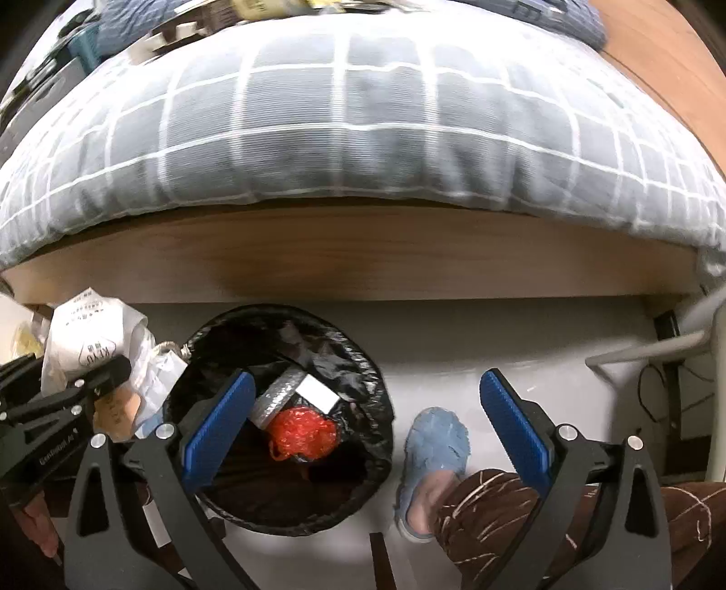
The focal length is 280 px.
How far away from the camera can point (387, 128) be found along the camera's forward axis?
4.56 inches

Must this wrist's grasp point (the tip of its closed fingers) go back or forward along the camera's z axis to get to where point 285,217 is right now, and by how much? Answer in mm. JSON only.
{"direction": "forward", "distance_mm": 56}

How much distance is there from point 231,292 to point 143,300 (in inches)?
6.61

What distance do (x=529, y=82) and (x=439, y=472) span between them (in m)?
0.523

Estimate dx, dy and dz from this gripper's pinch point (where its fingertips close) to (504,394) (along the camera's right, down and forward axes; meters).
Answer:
(0.047, -0.001, -0.042)

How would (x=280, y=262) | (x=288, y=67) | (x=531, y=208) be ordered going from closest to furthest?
1. (x=288, y=67)
2. (x=531, y=208)
3. (x=280, y=262)

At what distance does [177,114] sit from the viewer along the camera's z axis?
9.9cm

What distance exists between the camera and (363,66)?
0.105 m

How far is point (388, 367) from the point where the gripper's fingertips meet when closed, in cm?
43.5

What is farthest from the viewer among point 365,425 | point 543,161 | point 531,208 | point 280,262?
point 365,425

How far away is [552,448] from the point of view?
0.057m

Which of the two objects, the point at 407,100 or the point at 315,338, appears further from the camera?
the point at 315,338

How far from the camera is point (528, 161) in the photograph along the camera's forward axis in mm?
124

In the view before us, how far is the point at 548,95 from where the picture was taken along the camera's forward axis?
4.44 inches

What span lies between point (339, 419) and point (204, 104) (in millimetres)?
443

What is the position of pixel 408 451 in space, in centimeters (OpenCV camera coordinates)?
(7.3, 29.6, 47.1)

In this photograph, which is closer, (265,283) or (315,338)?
(265,283)

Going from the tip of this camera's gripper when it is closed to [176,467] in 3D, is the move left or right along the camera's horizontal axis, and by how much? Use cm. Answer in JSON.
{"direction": "left", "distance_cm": 5.2}

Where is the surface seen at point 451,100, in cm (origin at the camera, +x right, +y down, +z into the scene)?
(4.0, -9.7, 11.0)

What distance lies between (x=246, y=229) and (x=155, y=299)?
243 mm

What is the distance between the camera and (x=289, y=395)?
434 mm

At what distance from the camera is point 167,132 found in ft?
0.334

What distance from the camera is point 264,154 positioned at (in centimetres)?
11.6

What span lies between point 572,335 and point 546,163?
657 millimetres

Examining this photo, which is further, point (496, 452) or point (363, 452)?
point (496, 452)

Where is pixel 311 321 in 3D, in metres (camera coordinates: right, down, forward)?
(-0.066, 0.029, 0.314)
